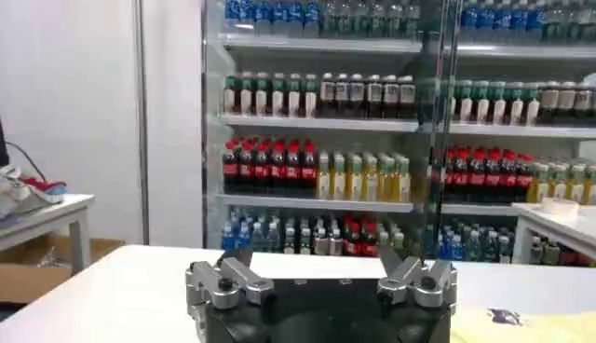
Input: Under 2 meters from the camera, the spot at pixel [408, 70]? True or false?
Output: true
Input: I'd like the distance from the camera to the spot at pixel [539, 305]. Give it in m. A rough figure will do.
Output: about 0.5 meters
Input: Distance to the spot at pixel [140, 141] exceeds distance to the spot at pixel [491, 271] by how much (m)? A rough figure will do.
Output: about 1.4 meters
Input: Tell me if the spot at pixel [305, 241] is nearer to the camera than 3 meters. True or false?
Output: true
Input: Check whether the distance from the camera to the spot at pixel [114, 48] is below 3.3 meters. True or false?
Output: true
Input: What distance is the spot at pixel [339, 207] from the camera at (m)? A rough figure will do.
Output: about 1.4 meters
